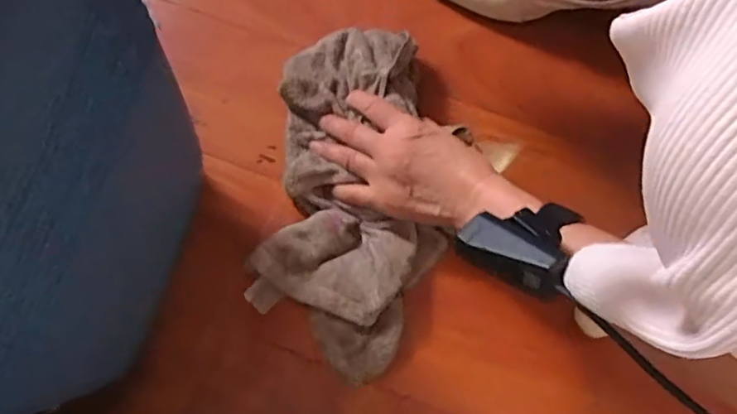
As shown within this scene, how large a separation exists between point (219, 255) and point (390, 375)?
0.173m

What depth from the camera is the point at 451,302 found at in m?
0.481

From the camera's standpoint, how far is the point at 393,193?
1.515 feet

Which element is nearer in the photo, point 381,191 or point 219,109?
point 381,191

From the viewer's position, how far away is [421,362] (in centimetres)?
46.7

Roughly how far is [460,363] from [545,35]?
0.317 meters

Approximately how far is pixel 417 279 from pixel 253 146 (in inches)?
7.47

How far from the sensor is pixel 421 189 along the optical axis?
450mm

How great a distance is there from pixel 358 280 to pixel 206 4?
310mm

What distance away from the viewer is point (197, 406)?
1.418 ft

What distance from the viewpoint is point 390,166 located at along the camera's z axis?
45.1cm

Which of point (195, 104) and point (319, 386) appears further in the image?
point (195, 104)

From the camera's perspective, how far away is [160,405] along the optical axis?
425mm

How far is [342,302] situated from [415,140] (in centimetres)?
14.4

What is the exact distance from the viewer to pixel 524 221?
38.1 cm

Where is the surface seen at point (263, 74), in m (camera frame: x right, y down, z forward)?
(-0.099, -0.125, 0.540)

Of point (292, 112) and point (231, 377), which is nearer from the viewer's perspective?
point (231, 377)

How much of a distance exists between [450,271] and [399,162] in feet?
0.351

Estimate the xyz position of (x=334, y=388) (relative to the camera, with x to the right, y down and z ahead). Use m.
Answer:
(-0.027, 0.144, 0.455)

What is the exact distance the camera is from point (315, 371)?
0.459 metres

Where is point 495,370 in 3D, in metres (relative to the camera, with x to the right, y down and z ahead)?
(0.103, 0.133, 0.465)
